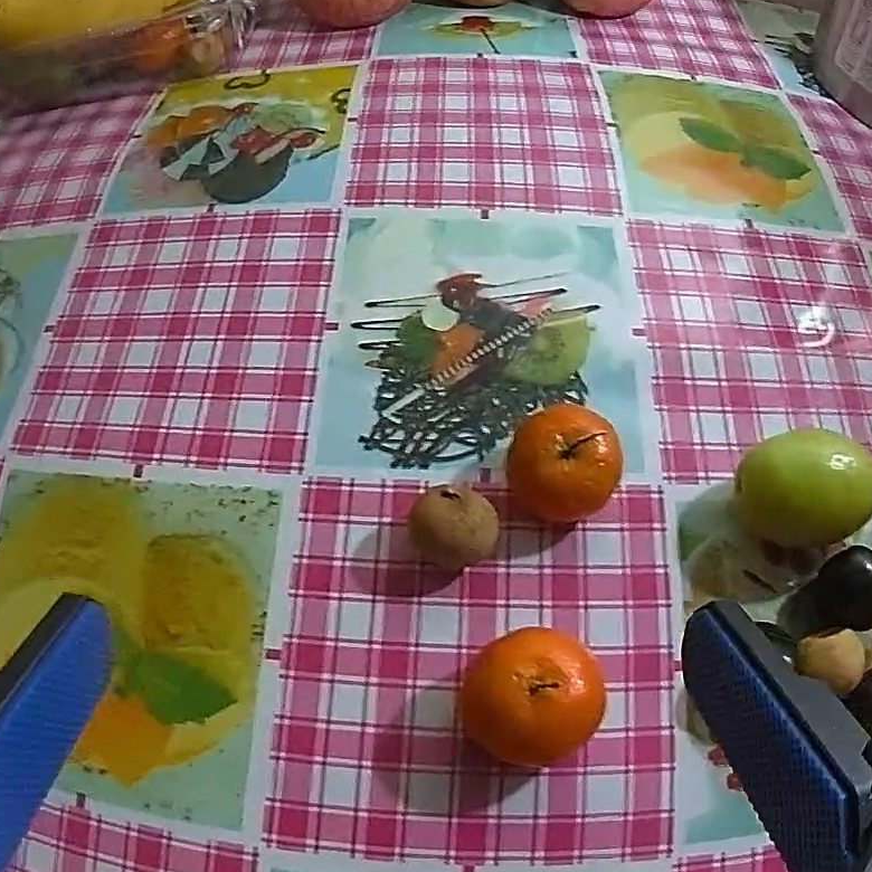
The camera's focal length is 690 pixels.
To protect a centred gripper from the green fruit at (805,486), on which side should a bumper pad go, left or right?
right
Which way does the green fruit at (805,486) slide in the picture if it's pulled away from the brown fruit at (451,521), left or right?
right
